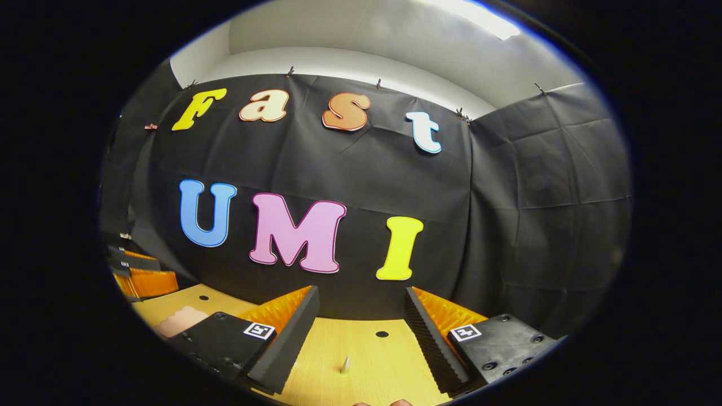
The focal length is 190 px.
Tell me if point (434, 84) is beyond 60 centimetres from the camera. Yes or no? Yes.
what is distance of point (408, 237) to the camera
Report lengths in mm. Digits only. 698
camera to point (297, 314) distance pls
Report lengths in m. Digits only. 0.089
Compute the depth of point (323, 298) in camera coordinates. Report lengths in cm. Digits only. 64.2
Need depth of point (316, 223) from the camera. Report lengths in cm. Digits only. 63.8
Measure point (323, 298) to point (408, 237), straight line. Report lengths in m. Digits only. 0.455
